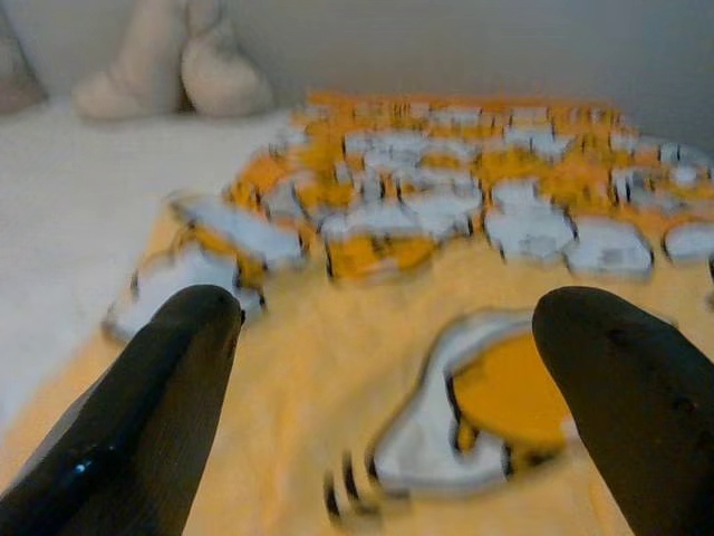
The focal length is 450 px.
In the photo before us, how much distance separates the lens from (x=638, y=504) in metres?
0.075

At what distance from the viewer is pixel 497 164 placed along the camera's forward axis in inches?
29.56

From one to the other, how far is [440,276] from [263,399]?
0.708 ft

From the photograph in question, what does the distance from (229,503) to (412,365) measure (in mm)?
150

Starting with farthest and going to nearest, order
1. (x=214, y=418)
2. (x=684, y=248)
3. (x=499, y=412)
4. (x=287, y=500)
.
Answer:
(x=684, y=248) > (x=499, y=412) > (x=287, y=500) > (x=214, y=418)

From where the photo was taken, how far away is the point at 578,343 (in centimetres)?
8.9

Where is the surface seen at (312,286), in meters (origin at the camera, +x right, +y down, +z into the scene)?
(-0.039, 0.019, 0.421)

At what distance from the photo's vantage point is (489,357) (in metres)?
0.335

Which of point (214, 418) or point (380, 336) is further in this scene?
point (380, 336)

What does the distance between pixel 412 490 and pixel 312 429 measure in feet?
0.219

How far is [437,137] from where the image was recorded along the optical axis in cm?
89.8

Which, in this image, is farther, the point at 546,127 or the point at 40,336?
the point at 546,127

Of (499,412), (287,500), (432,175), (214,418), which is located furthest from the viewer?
(432,175)

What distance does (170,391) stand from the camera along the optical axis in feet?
0.219

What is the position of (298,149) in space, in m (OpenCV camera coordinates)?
(-0.104, -0.211, 0.834)

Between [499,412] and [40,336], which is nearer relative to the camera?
[499,412]

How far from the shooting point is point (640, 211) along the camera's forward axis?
56.8 cm

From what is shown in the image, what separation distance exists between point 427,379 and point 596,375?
0.243 meters

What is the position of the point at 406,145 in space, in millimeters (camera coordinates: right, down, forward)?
(95, -223, 857)

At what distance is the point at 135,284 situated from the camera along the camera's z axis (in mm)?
368

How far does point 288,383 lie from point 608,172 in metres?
0.624

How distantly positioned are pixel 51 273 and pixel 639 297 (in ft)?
1.901

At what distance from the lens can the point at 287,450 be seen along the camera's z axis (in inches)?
10.26
